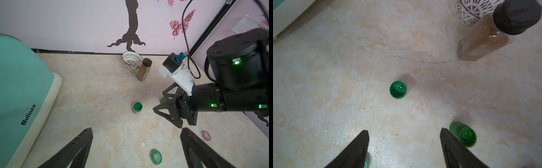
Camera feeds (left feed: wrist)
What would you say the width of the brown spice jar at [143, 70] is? Around 4.7 centimeters across.
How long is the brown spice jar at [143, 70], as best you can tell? Best guess, 10.8 centimeters.
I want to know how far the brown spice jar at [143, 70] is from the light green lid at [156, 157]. Roughly 30.0 centimeters.
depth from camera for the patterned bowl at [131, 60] About 52.4 centimeters from the camera.
